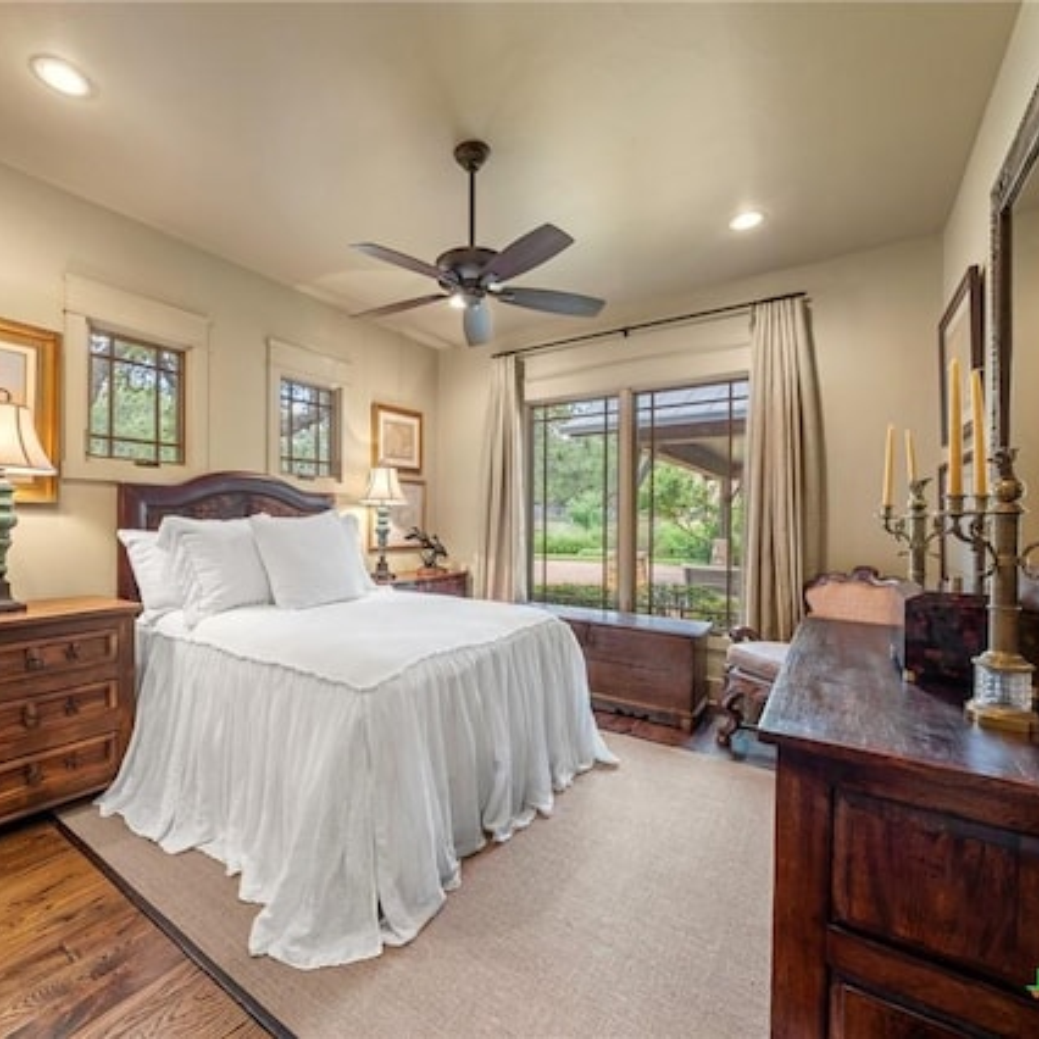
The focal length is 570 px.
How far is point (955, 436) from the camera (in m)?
1.200
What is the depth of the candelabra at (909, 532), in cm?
168.8
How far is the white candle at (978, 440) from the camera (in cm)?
115.0
